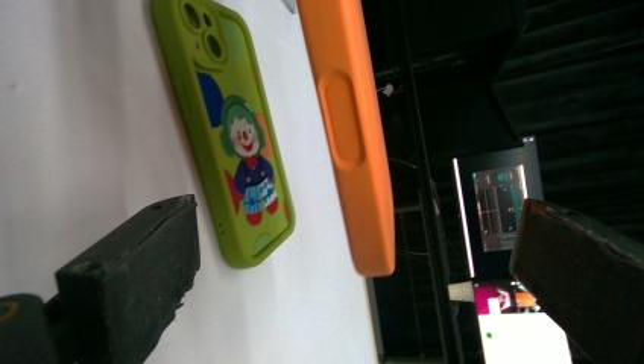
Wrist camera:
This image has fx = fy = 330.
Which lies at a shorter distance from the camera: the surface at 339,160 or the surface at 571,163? the surface at 339,160
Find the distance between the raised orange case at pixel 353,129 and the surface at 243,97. 140 mm
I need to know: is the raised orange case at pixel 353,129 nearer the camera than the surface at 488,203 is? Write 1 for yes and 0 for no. 1
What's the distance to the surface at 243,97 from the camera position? 204 mm
